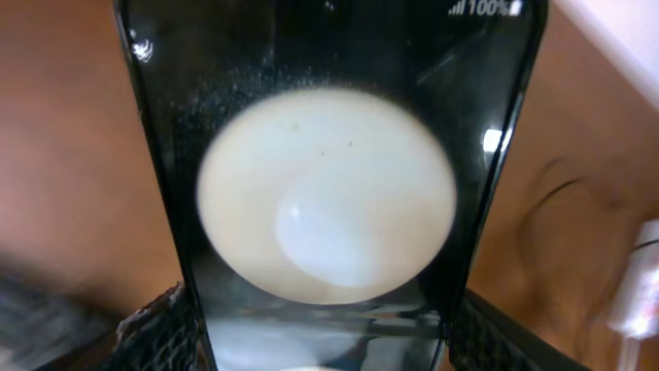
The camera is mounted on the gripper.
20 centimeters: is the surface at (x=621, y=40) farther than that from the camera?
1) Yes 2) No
1)
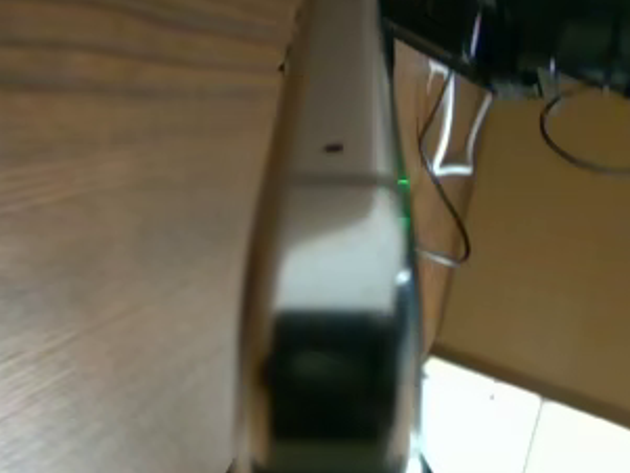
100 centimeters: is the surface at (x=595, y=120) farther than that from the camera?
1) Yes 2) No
2)
